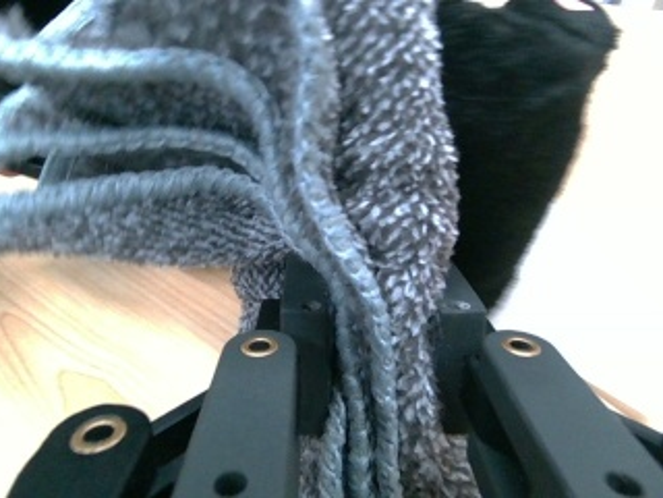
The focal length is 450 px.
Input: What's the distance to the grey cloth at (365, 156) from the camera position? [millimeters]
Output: I'd say 80 mm.
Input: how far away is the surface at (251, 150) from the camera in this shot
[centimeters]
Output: That's 9.0 cm.
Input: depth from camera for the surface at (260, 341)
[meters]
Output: About 0.073 m.
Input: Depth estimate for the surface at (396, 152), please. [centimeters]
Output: 7.8 cm from the camera.
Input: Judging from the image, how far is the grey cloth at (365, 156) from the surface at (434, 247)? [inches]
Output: The distance is about 0.8 in.
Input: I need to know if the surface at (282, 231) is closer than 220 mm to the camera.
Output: yes
